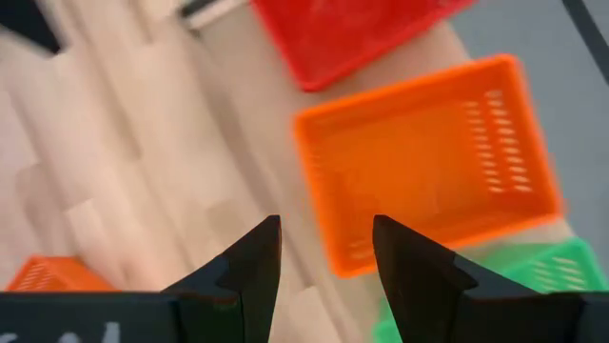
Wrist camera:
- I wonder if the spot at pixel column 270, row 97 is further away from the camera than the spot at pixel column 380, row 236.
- yes
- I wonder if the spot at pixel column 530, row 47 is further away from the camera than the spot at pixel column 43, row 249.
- yes
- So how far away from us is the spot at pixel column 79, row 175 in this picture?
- 42.8 centimetres
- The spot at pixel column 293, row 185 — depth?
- 41.7 centimetres
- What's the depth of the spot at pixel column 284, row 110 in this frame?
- 42.2 centimetres
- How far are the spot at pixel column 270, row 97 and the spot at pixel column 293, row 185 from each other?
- 12.3 centimetres
